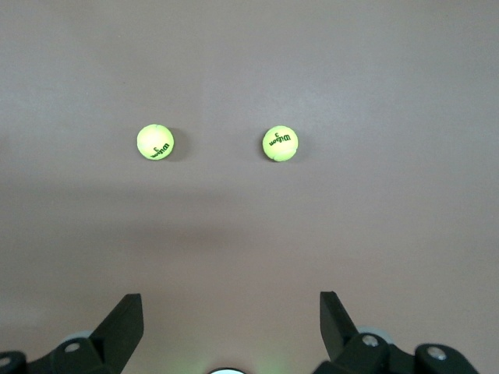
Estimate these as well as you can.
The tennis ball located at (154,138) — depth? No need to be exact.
Roughly 55 cm.
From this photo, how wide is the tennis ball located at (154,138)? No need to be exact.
Probably around 6 cm.
